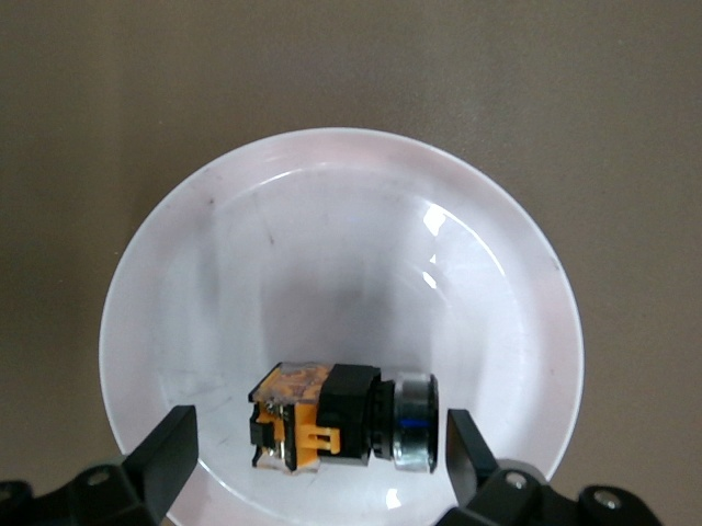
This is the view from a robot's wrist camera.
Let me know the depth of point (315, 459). 0.151 m
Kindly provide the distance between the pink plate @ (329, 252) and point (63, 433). 0.148 m
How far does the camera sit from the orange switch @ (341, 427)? 0.146 m
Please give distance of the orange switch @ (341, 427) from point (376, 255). 0.066 m
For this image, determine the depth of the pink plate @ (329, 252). 0.171 m
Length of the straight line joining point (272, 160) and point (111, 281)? 0.089 m
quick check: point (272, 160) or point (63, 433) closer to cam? point (272, 160)
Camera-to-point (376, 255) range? 0.170 m
